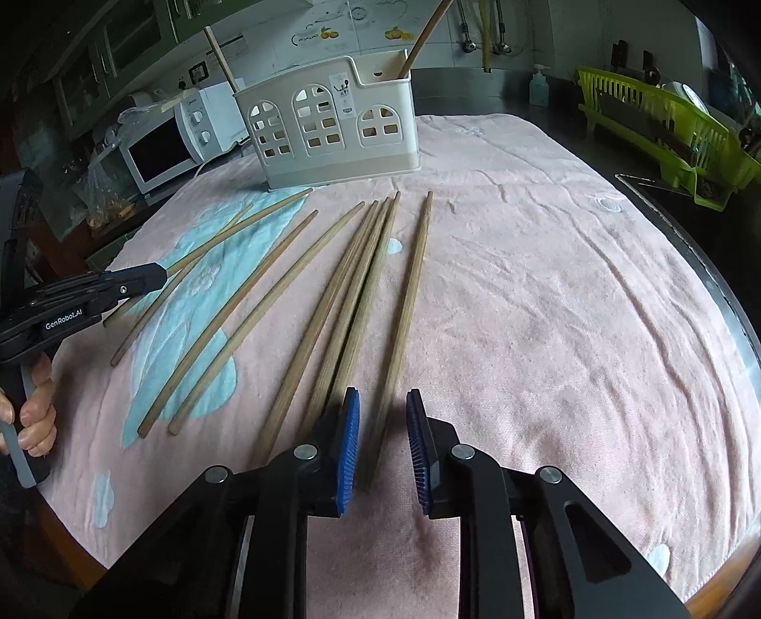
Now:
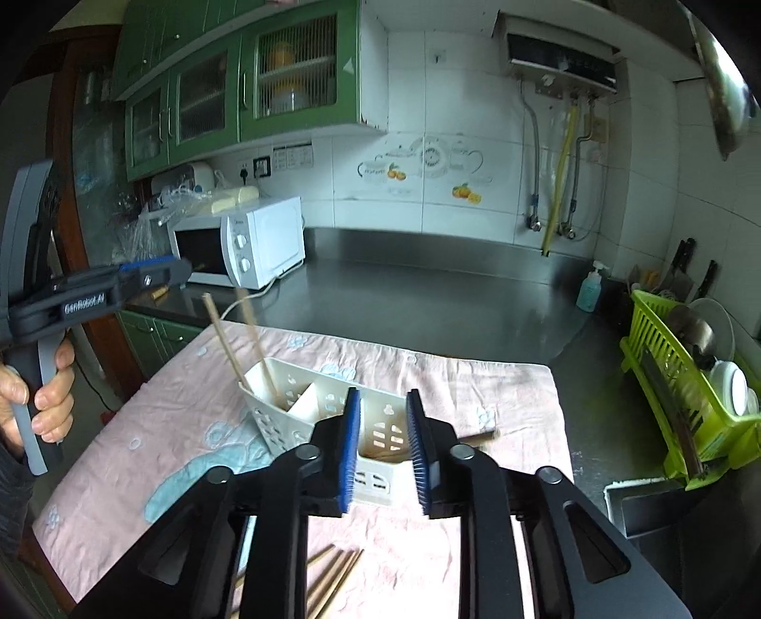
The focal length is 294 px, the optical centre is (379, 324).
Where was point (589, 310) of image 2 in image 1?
[543, 105]
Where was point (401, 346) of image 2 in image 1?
hidden
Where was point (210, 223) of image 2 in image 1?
[163, 119]
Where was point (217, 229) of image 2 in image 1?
[171, 119]
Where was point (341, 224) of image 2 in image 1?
hidden
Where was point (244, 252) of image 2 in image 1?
[202, 125]
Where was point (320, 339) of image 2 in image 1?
hidden
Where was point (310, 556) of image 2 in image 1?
[337, 222]
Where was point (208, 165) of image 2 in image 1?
[146, 92]
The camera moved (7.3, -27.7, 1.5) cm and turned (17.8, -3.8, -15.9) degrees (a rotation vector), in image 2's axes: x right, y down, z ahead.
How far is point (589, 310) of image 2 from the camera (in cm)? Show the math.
In image 1: (543, 105)
Lens distortion: too large to triangulate
Depth by eye ~ 76.2 cm
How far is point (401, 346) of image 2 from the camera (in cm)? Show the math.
In image 1: hidden, so can't triangulate
Depth by eye ~ 61.7 cm
